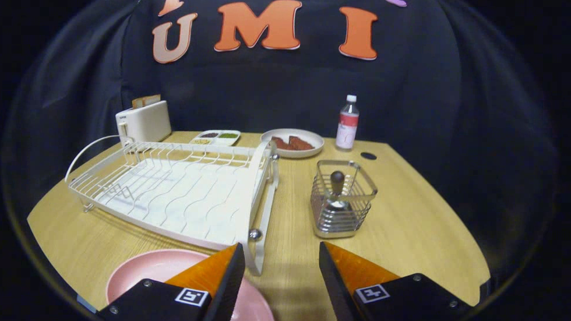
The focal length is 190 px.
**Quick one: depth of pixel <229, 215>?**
about 10.5 inches

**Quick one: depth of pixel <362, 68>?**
about 23.1 inches

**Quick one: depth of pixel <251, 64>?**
about 24.4 inches

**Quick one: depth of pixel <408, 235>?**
about 9.3 inches

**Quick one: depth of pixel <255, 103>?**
about 27.4 inches

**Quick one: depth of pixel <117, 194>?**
about 10.8 inches

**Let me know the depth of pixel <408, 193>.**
about 13.7 inches

